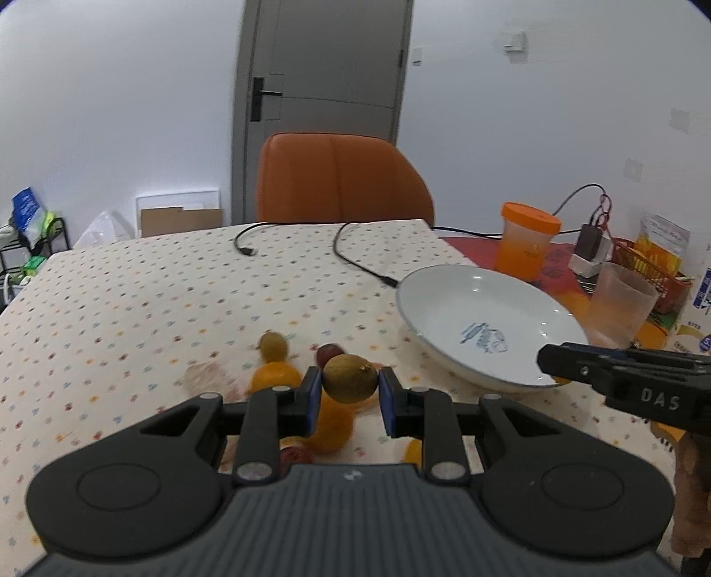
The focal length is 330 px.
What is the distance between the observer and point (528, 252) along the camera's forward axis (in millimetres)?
443

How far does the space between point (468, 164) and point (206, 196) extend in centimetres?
122.3

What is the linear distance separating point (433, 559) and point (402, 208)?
791 mm

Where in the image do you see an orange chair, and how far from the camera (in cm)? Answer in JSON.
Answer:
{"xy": [342, 177], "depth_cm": 72.1}

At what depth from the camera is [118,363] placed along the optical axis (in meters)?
0.228

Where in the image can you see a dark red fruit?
[326, 352]

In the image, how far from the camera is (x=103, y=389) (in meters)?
0.200

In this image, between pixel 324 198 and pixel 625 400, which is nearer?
pixel 625 400

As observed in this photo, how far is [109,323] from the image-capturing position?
0.268 meters

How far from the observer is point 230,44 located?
3.766 feet

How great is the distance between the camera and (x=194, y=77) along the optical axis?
3.863ft

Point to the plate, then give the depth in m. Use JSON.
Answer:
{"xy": [407, 306], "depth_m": 0.301}

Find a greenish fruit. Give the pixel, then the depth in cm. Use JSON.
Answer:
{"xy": [272, 345], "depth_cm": 25.2}

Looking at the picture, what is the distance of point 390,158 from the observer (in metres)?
0.753

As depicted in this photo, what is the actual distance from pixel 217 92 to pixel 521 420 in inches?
66.94

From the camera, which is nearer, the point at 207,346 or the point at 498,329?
the point at 207,346

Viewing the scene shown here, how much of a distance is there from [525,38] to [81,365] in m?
1.321

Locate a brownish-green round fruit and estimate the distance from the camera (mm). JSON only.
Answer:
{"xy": [349, 377], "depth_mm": 134}

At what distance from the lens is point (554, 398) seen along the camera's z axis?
24.8 cm

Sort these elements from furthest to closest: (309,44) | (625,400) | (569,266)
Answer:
(309,44) → (569,266) → (625,400)

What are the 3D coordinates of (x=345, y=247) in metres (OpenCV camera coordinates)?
(-0.009, -0.071, 0.481)

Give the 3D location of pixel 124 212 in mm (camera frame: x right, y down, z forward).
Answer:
(-1172, -431, 1372)
